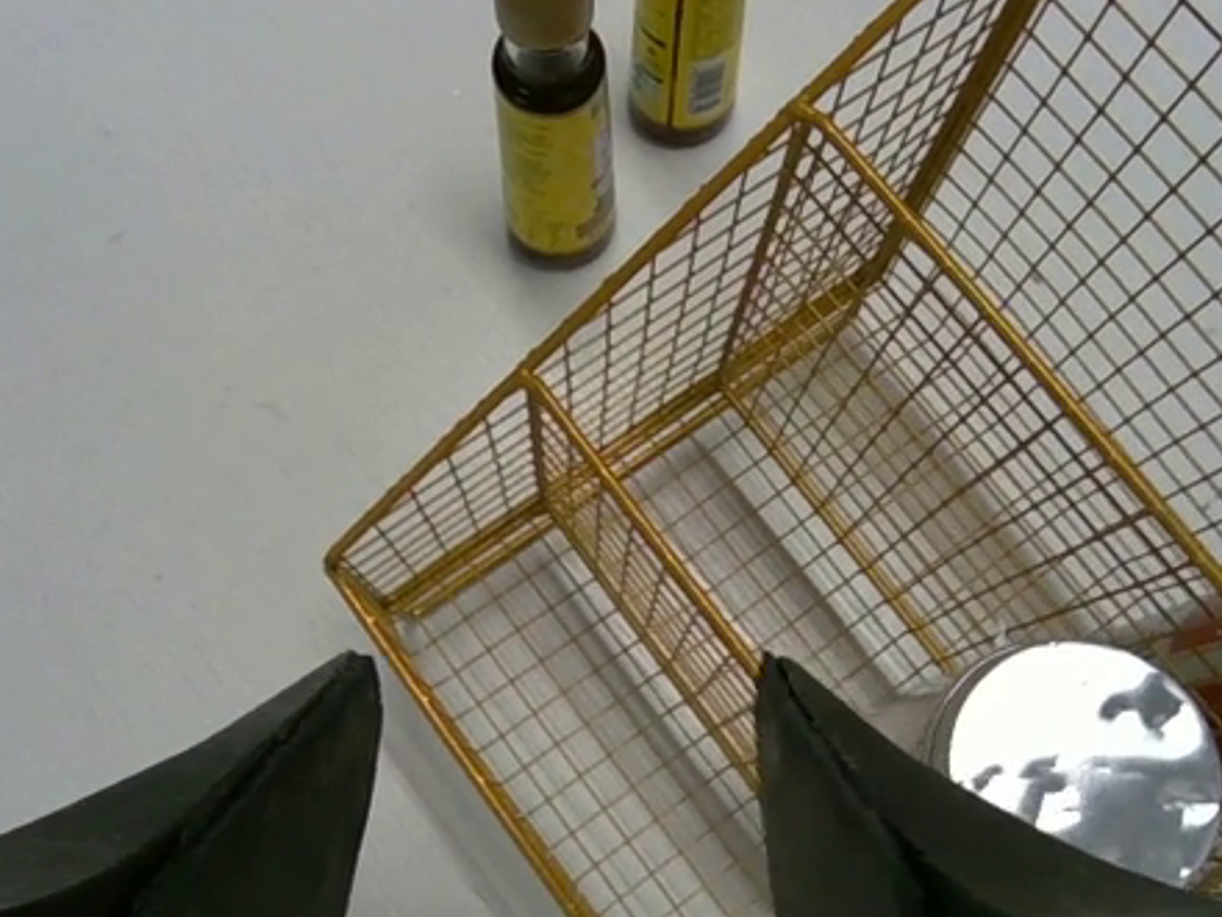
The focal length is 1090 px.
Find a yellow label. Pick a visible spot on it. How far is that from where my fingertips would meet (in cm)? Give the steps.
Where the fingertips would meet: at (565, 682), depth ≈ 14.9 cm
Yellow label: at (687, 4), depth ≈ 37.2 cm
Ahead = object depth − fingertip depth = 37.2 − 14.9 = 22.3 cm
Right of the fingertips ≈ 3.2 cm
Down from the fingertips ≈ -20.8 cm
Total distance = √(ahead² + right² + down²) = √(22.3² + 3.2² + (-20.8)²) = 30.7 cm
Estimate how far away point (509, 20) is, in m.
0.31
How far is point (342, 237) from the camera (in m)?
0.44
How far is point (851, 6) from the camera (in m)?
0.47
